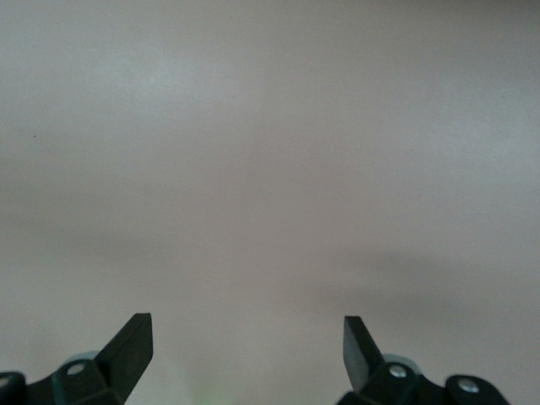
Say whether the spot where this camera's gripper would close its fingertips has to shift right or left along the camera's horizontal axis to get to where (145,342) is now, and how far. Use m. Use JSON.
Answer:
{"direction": "left", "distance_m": 0.045}

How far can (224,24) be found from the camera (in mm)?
516

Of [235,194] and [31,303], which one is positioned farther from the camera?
[31,303]

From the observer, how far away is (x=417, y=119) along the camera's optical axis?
52.6 cm

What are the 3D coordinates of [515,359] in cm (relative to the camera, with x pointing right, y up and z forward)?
(43.7, -28.1, 58.3)

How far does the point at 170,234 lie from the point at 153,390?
12.60 inches

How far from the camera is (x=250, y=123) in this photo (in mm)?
541

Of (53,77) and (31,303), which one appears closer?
(53,77)

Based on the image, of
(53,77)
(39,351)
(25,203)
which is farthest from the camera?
(39,351)

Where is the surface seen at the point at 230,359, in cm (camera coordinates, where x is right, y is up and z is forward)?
(-7.8, -29.5, 61.4)

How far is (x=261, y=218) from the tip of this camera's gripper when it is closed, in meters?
0.404

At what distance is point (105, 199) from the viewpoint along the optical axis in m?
0.574

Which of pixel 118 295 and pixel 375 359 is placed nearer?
pixel 375 359

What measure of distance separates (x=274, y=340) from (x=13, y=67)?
0.653 metres

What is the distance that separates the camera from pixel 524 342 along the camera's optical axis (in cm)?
57.7

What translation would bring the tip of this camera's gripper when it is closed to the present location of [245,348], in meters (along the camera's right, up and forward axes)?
(-0.038, -0.210, 0.444)

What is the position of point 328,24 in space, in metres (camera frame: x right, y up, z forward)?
(0.089, 0.282, 0.508)

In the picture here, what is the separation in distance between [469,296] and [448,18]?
0.461 meters

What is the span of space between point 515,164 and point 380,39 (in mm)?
301

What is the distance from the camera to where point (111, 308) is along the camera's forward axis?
60.8cm

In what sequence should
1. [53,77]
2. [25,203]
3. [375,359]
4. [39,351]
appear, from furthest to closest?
[39,351], [25,203], [53,77], [375,359]

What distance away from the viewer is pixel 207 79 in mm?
532

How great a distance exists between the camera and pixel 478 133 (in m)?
0.525

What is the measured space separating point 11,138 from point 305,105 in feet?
1.676

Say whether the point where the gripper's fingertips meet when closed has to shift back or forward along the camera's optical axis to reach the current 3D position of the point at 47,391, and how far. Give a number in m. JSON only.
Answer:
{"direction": "back", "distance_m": 0.061}

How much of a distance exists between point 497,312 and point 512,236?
0.139m

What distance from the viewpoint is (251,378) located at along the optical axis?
2.028 feet
